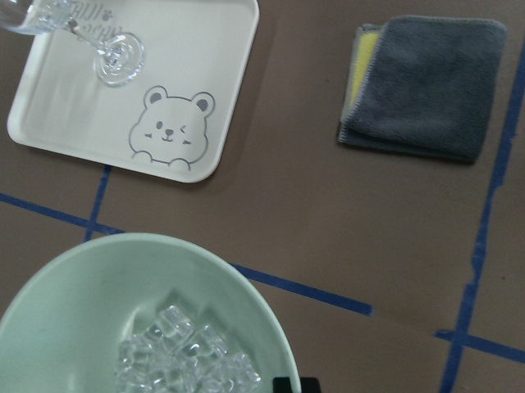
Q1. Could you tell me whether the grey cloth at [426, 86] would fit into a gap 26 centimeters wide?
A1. yes

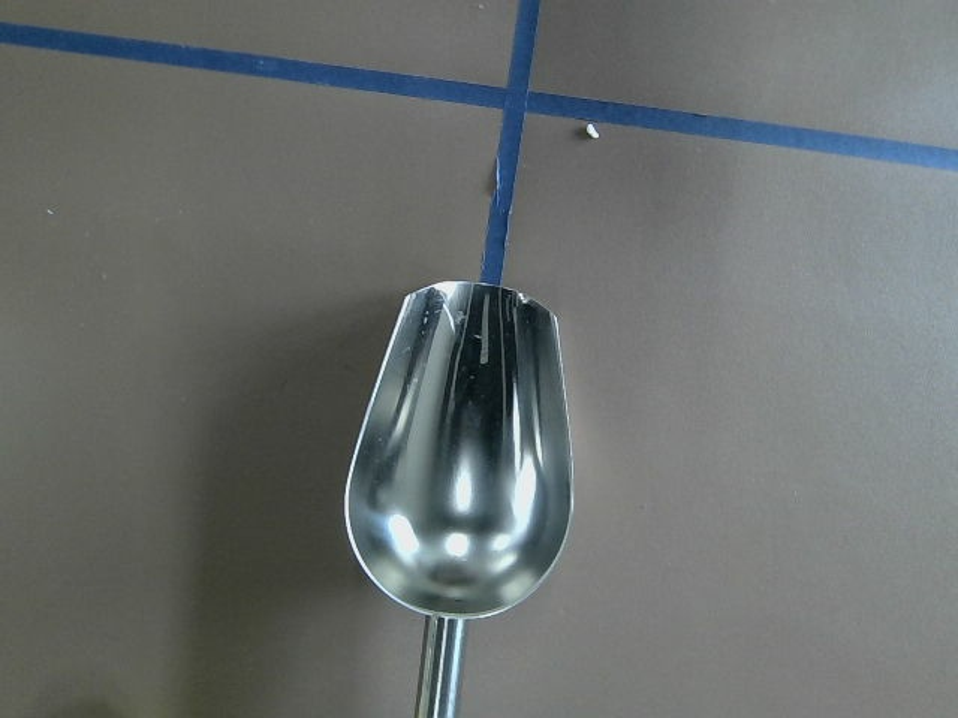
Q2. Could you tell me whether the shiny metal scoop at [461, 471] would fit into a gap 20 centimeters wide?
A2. yes

